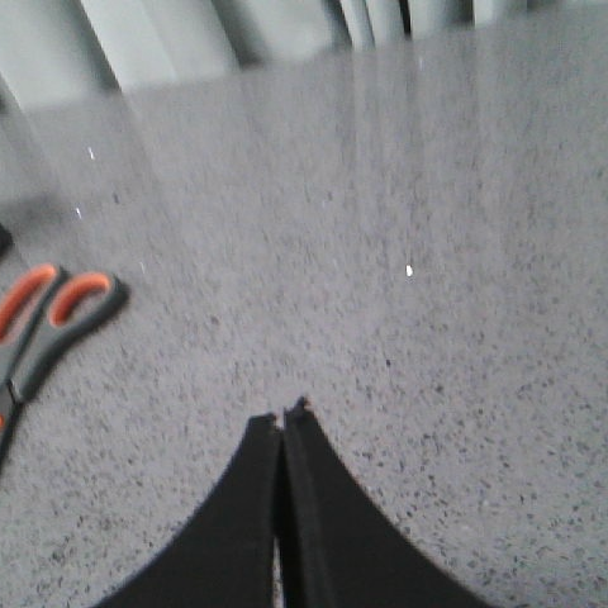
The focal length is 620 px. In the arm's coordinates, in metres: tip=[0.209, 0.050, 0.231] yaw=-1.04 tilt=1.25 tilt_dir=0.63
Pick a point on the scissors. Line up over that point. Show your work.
Scissors: at (32, 326)
Spot straight below the gripper: below the image
Error right in the image ~ -0.177 m
Error up in the image ~ 0.193 m
Image right, in the arm's axes = (cos(yaw), sin(yaw)) = (cos(-1.04), sin(-1.04)) = (0.506, -0.862)
Image up, in the arm's axes = (-sin(yaw), cos(yaw)) = (0.862, 0.506)
Move = error right * image right + error up * image up = -0.177 * (0.506, -0.862) + 0.193 * (0.862, 0.506) = (0.077, 0.250) m
Target = tip + move = (0.209, 0.050) + (0.077, 0.250) = (0.286, 0.300) m
Length of the move = sqrt(0.077**2 + 0.250**2) = 0.262 m
Already lined up (within 0.02 m)? 0.262 >= 0.02, so no
